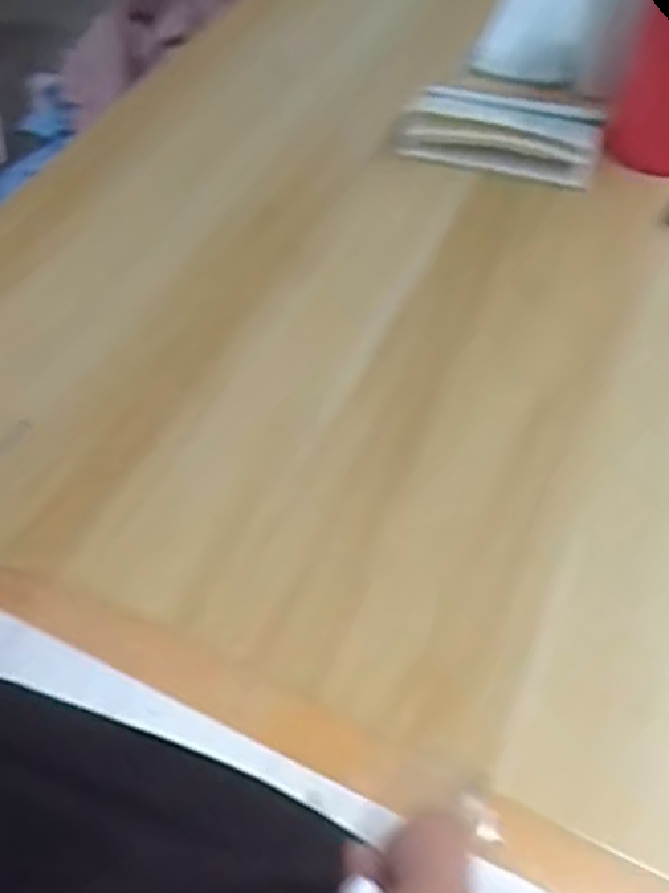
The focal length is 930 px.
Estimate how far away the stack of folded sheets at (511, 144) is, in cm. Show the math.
Edges: (399, 120), (601, 151)
True size ≈ 15.0 cm
Size in pixels = √((601 − 399)² + (151 − 120)²) = 204 px
Distance from the camera = focal length × true size / size in pixels = 930 × 15.0 / 204 = 68.4 cm
